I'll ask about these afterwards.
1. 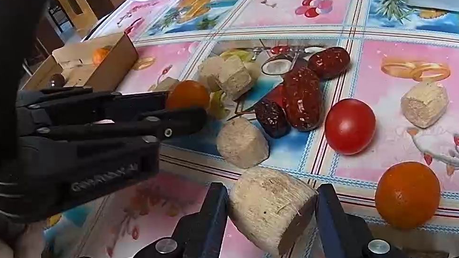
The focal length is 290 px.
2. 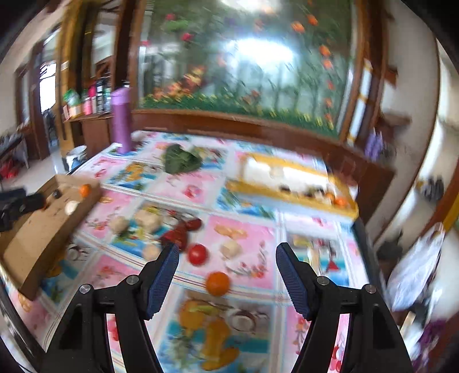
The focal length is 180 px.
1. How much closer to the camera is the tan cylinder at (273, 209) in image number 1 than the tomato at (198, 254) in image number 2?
12.9 cm
